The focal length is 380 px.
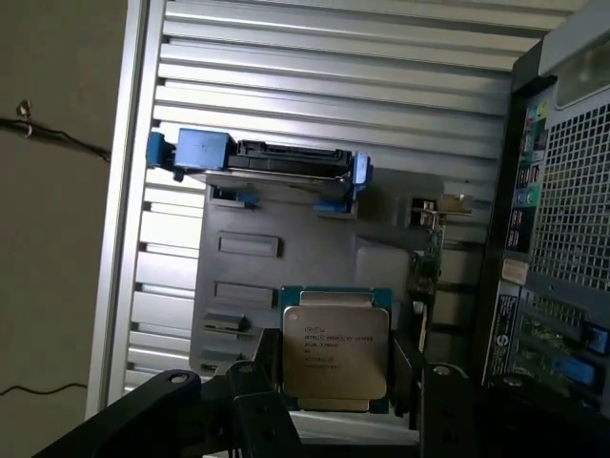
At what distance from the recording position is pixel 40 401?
1233 mm

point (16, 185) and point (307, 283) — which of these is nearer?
point (307, 283)

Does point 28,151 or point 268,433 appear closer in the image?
point 268,433

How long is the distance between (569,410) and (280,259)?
10.74 inches

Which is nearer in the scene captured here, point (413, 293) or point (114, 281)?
point (413, 293)

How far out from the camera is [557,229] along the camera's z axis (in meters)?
0.25

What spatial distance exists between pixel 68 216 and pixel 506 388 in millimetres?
1380

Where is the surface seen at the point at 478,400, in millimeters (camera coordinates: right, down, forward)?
(44, 42, 93)

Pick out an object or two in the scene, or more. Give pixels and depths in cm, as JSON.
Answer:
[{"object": "cpu", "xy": [333, 353], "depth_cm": 13.5}]

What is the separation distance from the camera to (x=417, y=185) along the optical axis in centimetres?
33.8

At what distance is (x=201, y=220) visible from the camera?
0.35m

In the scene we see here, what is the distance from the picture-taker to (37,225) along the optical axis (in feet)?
3.98

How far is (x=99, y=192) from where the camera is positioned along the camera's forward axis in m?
1.19

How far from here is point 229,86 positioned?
347 millimetres

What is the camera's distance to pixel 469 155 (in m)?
0.34

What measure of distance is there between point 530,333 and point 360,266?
164 mm

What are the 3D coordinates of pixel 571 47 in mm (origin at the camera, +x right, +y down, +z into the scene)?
(175, -122, 243)

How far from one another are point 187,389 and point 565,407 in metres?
0.09
